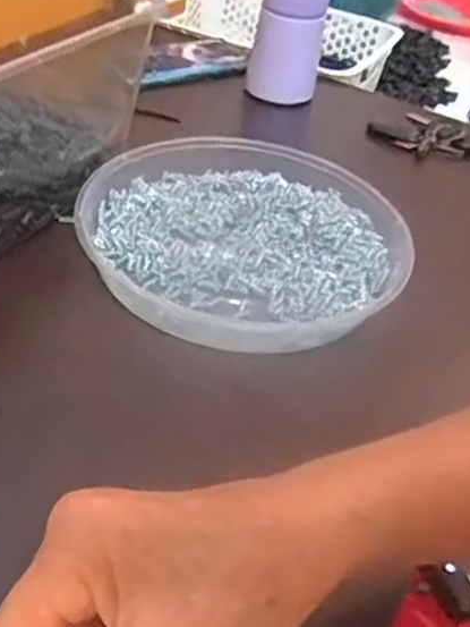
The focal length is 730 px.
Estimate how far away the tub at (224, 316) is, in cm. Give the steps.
Edge pixels: (78, 240), (413, 240)
True span ≈ 24.7 cm
Span in pixels = 413 − 78 = 335 px
Depth = focal length × true span ÷ span in pixels = 730 × 24.7 ÷ 335 = 53.8 cm
